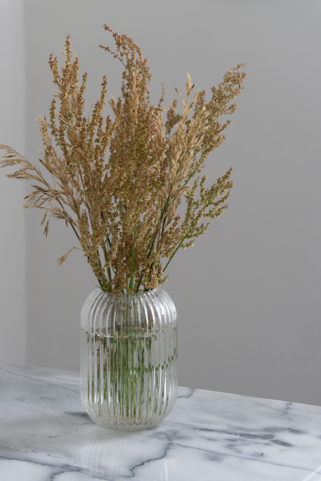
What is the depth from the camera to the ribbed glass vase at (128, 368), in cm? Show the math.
Edges: (128, 293), (128, 430)
Real size across the line of sight ≈ 17.8 cm
Size in the image = 430 − 293 = 137 px
Focal length ≈ 1180 px
Distance = focal length × real size ÷ size in the image = 1180 × 17.8 ÷ 137 = 153.3 cm
